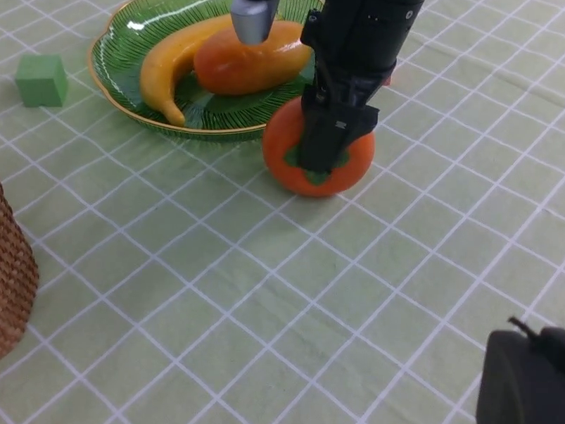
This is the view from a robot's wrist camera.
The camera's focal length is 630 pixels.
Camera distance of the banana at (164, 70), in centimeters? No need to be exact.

58

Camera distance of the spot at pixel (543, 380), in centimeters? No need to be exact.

10

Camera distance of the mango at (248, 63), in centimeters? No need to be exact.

56

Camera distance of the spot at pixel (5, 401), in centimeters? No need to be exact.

40

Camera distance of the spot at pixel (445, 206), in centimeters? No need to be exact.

53

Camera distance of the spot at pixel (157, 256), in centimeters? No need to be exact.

49

